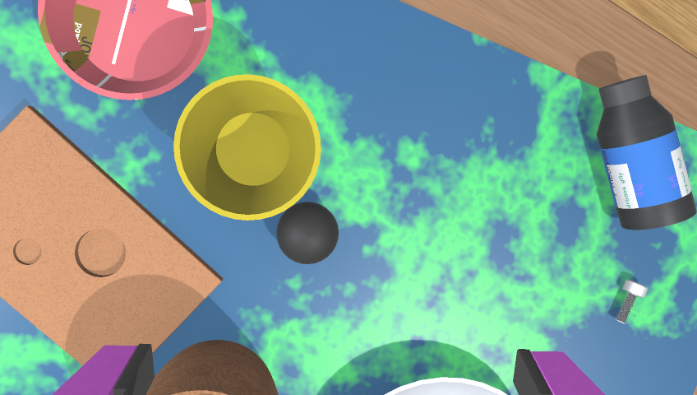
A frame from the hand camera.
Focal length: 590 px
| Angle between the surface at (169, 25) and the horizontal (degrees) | 0 |
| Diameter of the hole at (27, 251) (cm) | 1.7 |
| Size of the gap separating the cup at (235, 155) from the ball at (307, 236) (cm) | 1.4 |
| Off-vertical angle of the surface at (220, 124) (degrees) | 10 |
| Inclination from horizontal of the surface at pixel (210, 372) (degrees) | 89 |
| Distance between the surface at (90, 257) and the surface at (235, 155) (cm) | 11.3 |
